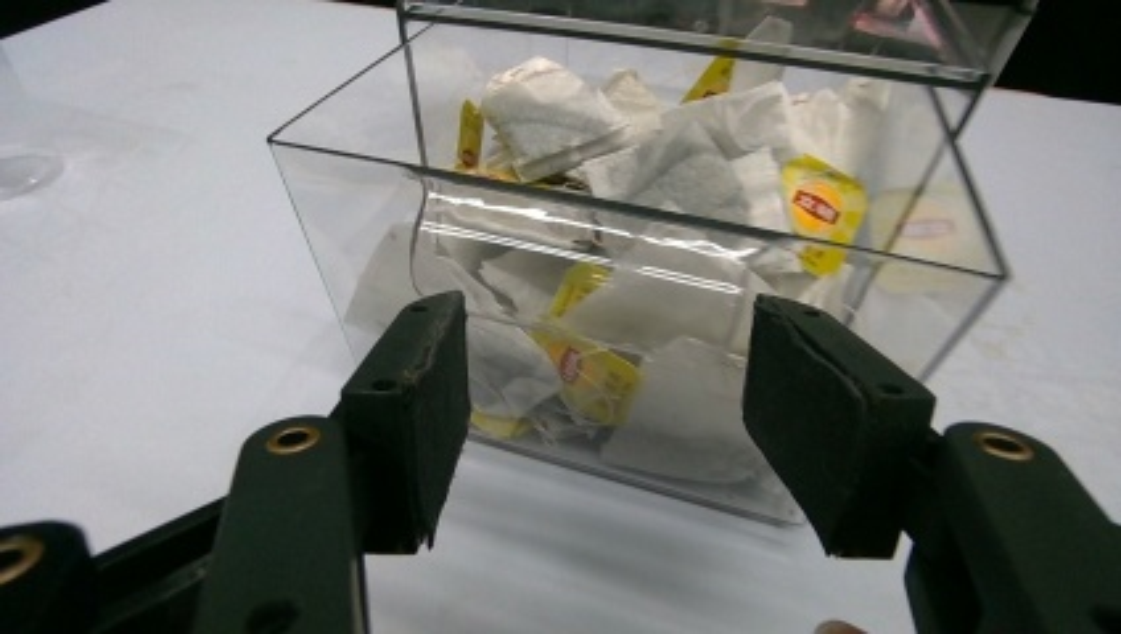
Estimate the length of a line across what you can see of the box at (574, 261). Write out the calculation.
True span ~ 15.8 cm
Edges: (315, 261), (1000, 261)
Apparent span = 1000 - 315 = 685 px
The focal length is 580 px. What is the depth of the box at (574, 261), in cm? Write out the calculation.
Depth = focal length * true span / apparent span = 580 * 15.8 / 685 = 13.4 cm
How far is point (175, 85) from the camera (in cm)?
36.7
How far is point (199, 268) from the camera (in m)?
0.245
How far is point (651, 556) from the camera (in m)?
0.165
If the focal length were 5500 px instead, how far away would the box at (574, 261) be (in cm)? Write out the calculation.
Depth = focal length * true span / apparent span = 5500 * 15.8 / 685 = 126.9 cm
